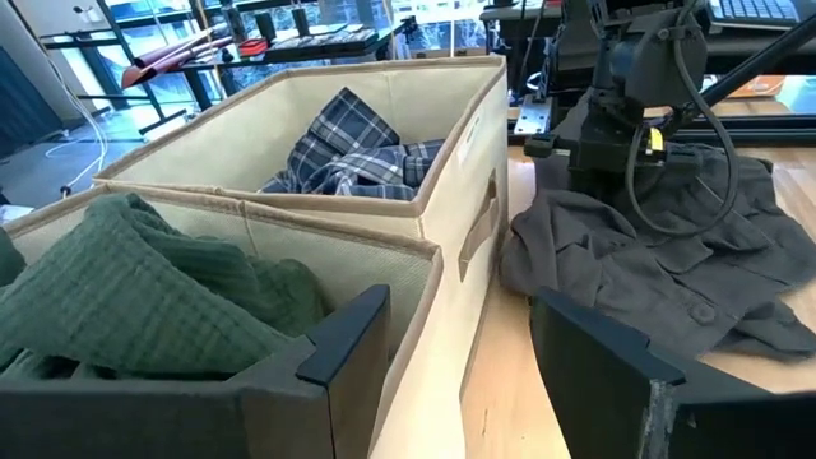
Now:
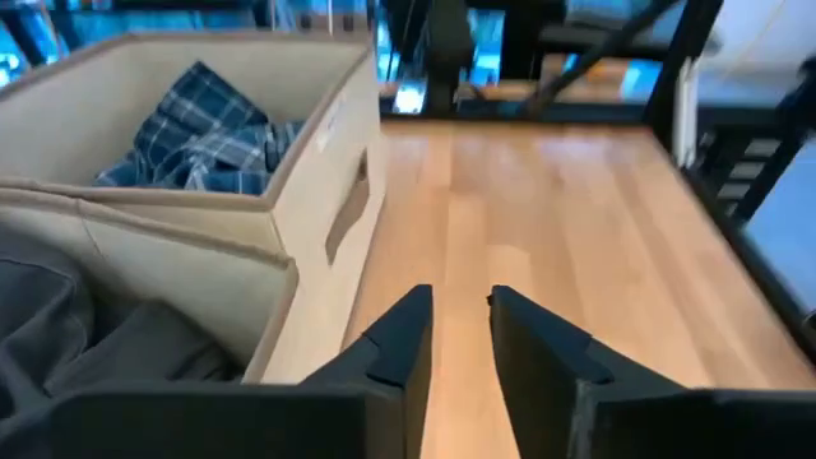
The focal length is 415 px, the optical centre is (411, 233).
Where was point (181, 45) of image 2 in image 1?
[329, 76]
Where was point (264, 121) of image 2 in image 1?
[396, 143]
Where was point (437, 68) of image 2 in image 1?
[563, 90]
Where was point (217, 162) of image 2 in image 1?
[359, 178]
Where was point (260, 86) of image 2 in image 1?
[395, 110]
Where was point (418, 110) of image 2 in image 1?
[542, 130]
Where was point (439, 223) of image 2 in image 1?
hidden
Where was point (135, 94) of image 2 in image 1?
[287, 122]
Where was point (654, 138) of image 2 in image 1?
out of view
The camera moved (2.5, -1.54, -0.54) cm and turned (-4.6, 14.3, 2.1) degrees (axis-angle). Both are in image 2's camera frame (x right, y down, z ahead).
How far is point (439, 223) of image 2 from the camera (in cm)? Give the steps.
Match in image 1: hidden, so can't triangulate
Depth ≈ 52.7 cm
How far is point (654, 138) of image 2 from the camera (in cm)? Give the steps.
Match in image 1: out of view, so can't triangulate
Depth ≈ 66.9 cm
